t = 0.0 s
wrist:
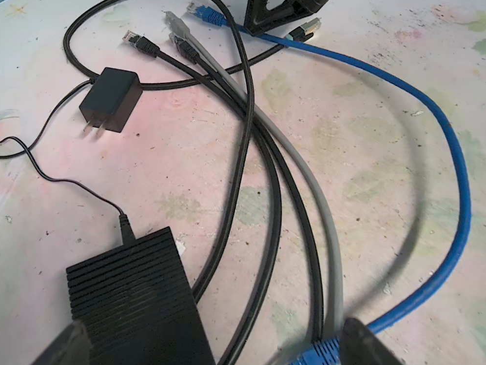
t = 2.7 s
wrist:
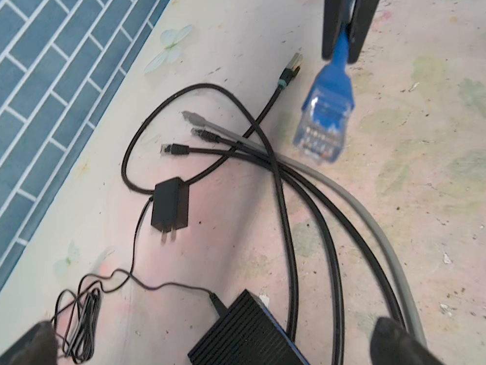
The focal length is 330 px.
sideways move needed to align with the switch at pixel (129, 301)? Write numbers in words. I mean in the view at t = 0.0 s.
left forty-four millimetres
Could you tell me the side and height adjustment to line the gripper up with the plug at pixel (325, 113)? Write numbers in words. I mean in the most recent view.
right thirty-four millimetres, then up fifty-three millimetres
